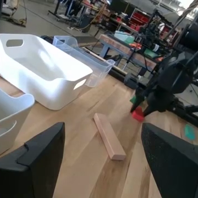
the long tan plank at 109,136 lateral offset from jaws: 2.8cm right.
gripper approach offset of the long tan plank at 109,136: 21.8cm.
